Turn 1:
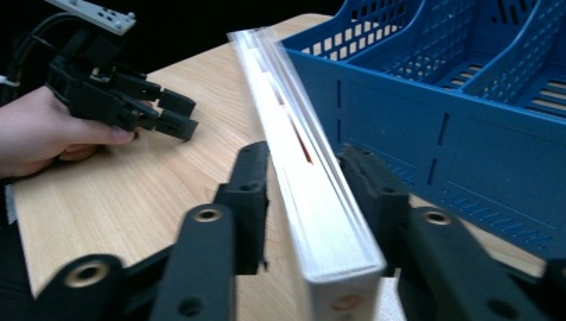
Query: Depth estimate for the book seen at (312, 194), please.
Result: About 86 millimetres.
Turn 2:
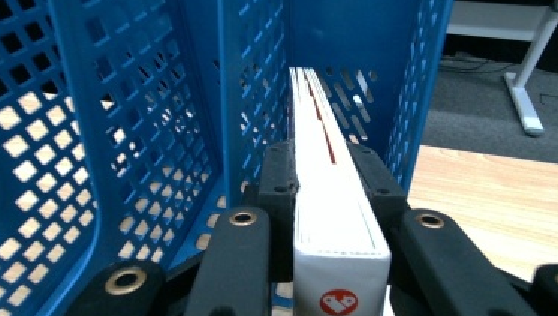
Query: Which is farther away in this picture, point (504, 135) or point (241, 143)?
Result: Point (504, 135).
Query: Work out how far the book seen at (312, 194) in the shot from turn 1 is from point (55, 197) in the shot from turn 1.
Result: About 306 millimetres.
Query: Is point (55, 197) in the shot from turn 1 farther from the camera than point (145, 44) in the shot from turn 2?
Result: Yes.
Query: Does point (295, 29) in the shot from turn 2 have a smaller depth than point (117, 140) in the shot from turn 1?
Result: Yes.
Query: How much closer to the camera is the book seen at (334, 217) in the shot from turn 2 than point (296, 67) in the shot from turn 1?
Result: 188 millimetres.
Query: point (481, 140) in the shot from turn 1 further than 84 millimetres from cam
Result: Yes.
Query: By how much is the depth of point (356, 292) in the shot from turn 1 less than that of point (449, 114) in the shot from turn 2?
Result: 1308 millimetres.
